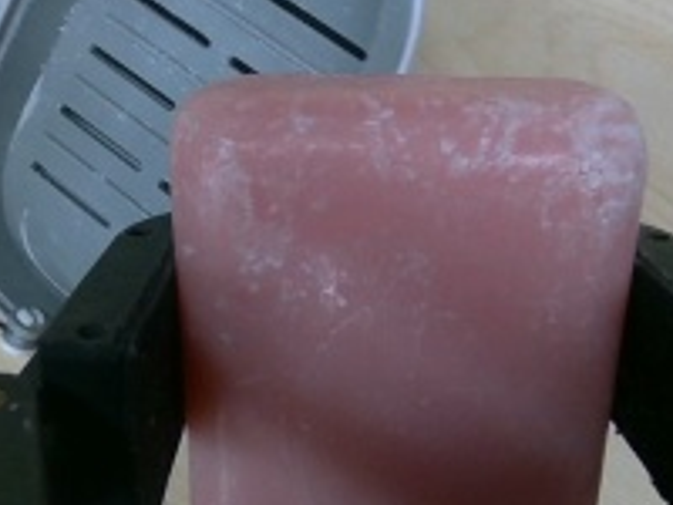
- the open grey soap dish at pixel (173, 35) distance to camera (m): 0.158
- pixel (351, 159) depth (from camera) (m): 0.071
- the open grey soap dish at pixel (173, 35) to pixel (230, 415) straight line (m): 0.105
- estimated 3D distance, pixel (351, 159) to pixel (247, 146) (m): 0.010
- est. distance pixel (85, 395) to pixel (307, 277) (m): 0.024
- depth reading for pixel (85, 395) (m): 0.069
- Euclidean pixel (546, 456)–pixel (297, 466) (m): 0.027
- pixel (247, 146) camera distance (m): 0.071
